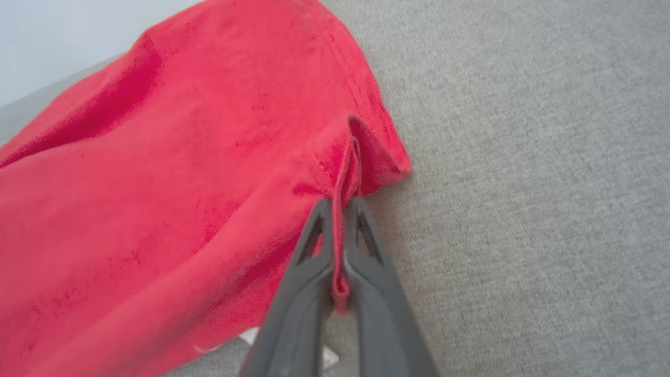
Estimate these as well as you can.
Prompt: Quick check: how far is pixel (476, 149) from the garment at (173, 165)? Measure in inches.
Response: Roughly 6.1 in in a straight line.

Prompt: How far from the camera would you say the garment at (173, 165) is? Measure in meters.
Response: 0.198 m, roughly.

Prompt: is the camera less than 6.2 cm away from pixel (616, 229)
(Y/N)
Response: N

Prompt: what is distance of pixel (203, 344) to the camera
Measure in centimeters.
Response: Approximately 15.5 cm.

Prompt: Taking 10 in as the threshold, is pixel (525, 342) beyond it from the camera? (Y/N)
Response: N

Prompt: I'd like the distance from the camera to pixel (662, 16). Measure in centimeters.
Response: I'd estimate 17.9 cm.

